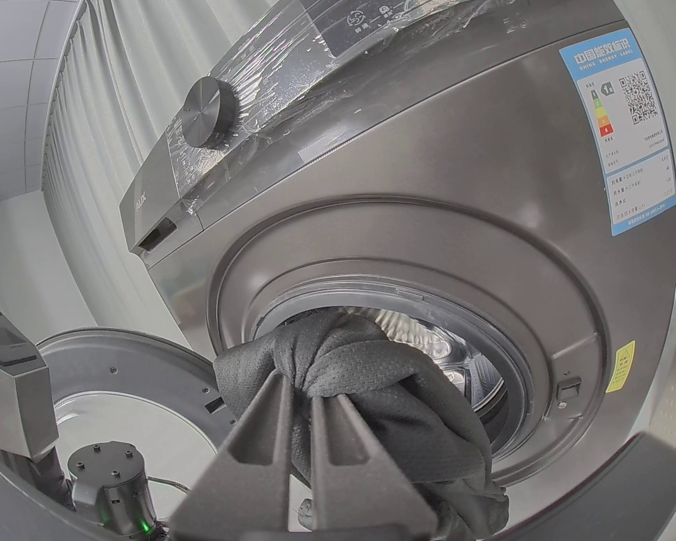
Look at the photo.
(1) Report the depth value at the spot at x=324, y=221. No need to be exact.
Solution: That's 19 centimetres.
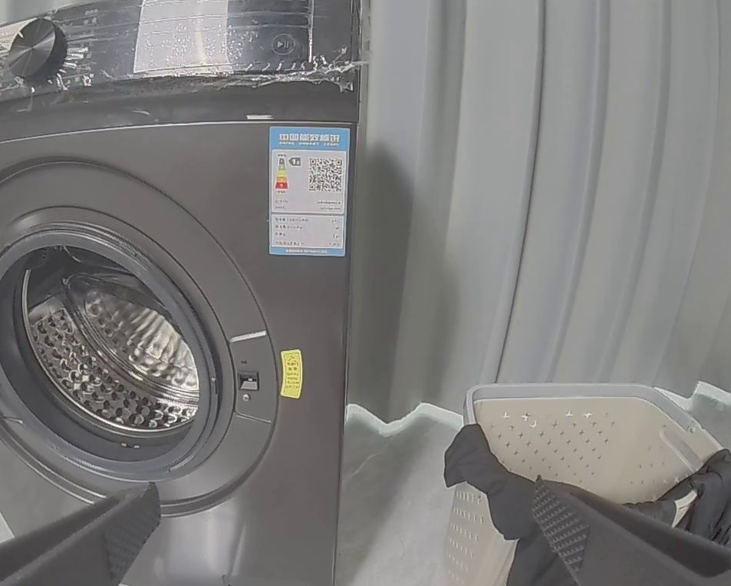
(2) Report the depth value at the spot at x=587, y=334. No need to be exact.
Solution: That's 106 centimetres.
